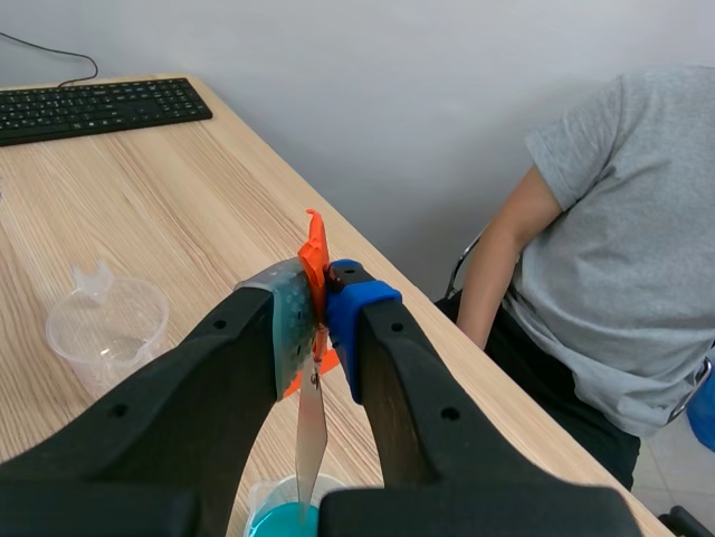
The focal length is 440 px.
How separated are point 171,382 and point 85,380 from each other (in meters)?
0.399

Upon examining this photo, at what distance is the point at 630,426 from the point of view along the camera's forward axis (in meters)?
0.740

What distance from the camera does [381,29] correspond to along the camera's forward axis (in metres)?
0.787

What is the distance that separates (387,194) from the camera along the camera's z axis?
1.041 m

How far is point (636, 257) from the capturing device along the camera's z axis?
0.669 meters

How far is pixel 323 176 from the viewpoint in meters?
1.006

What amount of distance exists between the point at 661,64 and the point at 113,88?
3.251 ft

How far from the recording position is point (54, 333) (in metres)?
0.361

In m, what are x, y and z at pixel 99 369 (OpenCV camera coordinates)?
(-0.219, 0.086, 0.359)

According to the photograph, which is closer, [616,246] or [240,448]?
[240,448]

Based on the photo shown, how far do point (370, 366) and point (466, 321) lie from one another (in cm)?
70.4

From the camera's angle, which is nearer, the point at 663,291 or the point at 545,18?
the point at 663,291

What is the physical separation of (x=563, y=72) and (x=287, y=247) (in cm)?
64.2

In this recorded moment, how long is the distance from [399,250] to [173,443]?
110.8 cm

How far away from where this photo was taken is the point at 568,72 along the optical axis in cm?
83.3

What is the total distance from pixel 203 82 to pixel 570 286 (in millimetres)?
783

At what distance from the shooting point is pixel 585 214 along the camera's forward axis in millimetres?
715

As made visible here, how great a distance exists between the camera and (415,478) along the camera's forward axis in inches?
2.59

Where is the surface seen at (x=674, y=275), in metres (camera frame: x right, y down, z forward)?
(0.467, 0.014, 0.651)

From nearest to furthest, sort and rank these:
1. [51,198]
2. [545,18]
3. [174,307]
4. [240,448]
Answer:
[240,448]
[174,307]
[51,198]
[545,18]

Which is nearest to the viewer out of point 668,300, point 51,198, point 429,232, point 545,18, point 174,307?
point 174,307

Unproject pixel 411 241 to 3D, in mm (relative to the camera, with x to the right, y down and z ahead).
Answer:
(124, -66, 1143)

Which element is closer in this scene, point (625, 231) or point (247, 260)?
point (247, 260)
